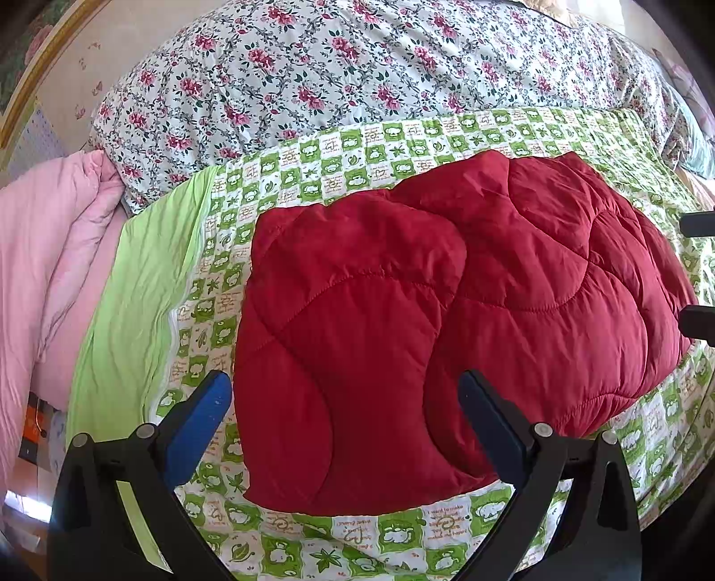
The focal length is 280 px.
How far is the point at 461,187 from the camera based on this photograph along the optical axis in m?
0.240

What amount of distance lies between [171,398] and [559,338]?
40.7 cm

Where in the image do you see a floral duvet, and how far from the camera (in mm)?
(358, 76), 385 mm

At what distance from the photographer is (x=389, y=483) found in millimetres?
141

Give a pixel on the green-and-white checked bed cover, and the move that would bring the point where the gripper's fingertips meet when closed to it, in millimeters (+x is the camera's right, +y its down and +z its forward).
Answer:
(358, 148), offset (25, -298, 323)

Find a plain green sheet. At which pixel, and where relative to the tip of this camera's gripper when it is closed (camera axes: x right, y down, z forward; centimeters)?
(134,304), offset (-40.5, -1.2, 28.9)

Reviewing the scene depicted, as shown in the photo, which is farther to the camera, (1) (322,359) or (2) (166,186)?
(2) (166,186)

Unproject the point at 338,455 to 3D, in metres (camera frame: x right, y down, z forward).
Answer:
(-0.004, 0.105, 0.155)

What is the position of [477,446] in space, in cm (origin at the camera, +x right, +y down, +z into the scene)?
(8.0, 9.3, 13.3)

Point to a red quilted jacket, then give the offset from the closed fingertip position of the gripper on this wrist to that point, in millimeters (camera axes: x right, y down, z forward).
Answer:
(447, 322), offset (70, -15, 45)

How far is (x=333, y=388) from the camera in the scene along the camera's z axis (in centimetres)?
17.6

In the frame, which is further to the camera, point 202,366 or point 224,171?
point 224,171

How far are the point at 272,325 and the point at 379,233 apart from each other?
12.0 cm

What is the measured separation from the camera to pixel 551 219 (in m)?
0.189

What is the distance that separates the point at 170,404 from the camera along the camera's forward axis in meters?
0.278

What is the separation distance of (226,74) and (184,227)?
12.29 inches

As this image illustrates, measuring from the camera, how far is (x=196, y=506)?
0.204 meters

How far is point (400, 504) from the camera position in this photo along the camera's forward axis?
0.468 feet

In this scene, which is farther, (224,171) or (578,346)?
(224,171)

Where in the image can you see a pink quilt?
(49, 268)

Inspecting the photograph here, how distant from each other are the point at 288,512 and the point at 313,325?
0.513 feet

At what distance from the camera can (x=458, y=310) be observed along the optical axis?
17.7 centimetres
